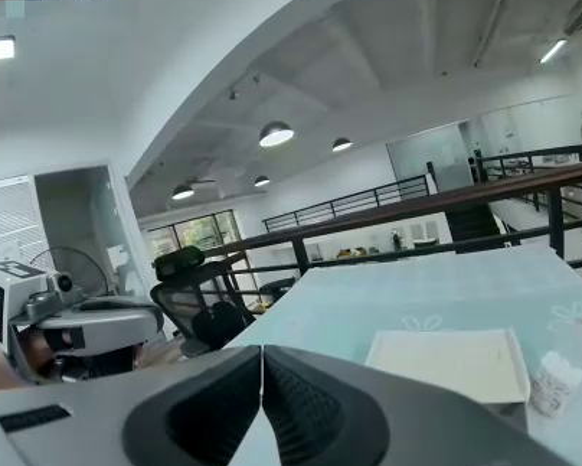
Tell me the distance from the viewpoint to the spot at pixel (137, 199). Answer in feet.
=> ~14.0 ft
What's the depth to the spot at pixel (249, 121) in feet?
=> ~15.2 ft
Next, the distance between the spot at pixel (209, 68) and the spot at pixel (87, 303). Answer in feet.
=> ~5.3 ft
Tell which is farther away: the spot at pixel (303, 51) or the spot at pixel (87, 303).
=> the spot at pixel (303, 51)
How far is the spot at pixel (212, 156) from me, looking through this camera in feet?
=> ~18.5 ft
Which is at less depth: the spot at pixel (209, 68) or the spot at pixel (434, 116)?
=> the spot at pixel (209, 68)
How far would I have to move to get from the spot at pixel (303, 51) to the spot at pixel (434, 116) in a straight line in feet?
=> ~12.3 ft
